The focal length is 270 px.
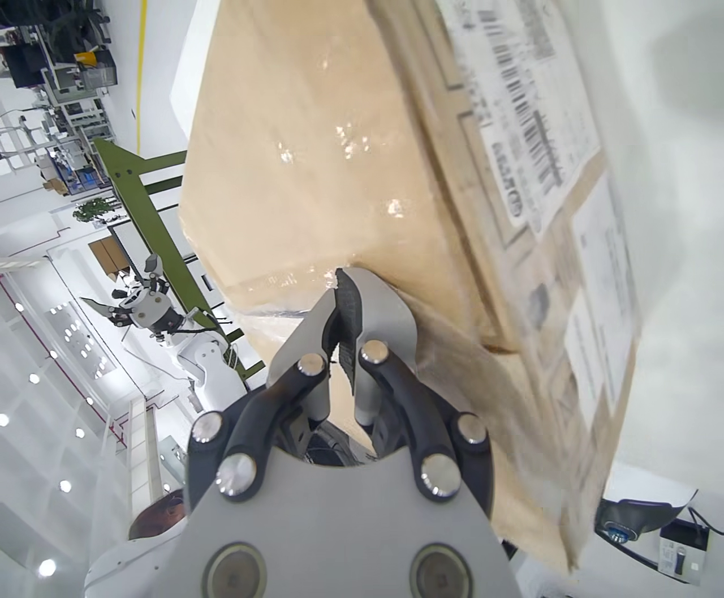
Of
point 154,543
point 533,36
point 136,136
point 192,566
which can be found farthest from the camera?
point 136,136

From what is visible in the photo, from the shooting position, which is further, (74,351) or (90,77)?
(74,351)

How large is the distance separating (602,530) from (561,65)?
927 mm

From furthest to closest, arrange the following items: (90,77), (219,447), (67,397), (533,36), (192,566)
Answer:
(67,397), (90,77), (533,36), (219,447), (192,566)

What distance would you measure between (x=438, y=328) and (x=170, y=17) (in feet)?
7.788

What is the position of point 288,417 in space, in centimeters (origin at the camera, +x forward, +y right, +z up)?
(7.2, -1.7, -3.5)

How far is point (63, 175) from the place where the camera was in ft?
12.432

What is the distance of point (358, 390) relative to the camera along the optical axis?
88 millimetres

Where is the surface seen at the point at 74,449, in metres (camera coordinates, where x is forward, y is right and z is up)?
(4.199, -4.729, -2.794)

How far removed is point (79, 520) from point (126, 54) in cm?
594.9

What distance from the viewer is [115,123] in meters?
3.492

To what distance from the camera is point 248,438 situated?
0.203 feet

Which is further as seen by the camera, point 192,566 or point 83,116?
point 83,116

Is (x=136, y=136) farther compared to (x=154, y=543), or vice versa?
(x=136, y=136)

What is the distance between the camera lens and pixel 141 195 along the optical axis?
2.012 ft

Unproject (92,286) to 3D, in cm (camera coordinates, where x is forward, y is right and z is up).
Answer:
(484.7, -485.0, -0.4)

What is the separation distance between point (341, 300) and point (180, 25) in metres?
2.213

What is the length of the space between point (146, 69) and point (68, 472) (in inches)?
227.34

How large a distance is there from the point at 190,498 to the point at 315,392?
3.7 cm

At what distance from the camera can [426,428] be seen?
65 mm

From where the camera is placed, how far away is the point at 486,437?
0.218 feet

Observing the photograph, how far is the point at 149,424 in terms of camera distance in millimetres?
5141

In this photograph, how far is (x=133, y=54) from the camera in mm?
2060
